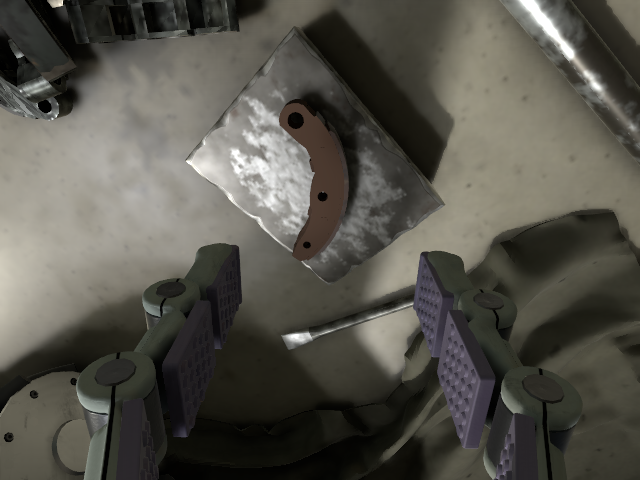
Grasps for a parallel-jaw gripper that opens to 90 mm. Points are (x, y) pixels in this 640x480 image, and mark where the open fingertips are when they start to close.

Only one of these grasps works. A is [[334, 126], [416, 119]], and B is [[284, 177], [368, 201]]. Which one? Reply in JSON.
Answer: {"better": "B", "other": "finger_hits_object"}

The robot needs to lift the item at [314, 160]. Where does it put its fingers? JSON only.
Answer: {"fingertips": [[289, 181], [369, 176]]}

